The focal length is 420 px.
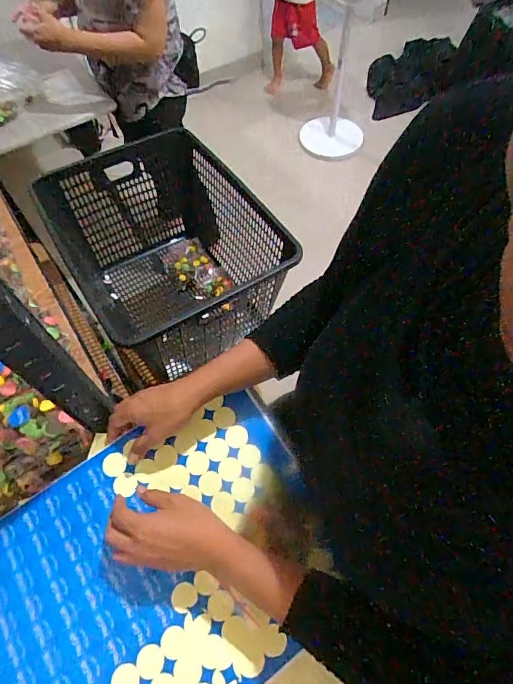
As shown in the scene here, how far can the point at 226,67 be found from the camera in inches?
81.97

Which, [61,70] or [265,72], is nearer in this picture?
[61,70]

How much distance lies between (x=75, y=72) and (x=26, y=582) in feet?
3.893

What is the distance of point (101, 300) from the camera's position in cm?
113.1

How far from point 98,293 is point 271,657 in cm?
94.8

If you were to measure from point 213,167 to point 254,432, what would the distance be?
0.727 m

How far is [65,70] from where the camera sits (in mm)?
1098

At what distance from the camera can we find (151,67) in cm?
108.1

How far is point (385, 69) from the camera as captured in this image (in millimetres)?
2272

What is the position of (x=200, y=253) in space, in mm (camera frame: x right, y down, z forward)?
(-163, -258, 1217)

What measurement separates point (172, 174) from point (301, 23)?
154.0 centimetres

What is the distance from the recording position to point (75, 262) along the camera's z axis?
3.687 ft

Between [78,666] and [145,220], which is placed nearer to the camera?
[78,666]

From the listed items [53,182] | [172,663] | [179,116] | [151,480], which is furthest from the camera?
[179,116]

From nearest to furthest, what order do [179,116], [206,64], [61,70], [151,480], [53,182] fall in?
[151,480] → [53,182] → [61,70] → [179,116] → [206,64]

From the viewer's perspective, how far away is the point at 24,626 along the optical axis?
18.28 inches

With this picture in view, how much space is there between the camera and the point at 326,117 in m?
1.978

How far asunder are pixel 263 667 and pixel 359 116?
2.538 metres

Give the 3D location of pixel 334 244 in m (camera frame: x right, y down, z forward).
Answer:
(0.468, -0.587, 2.505)

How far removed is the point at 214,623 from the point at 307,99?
2.521 m

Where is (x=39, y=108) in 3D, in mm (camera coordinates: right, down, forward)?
(-595, -641, 1151)

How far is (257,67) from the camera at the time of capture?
211.7 cm
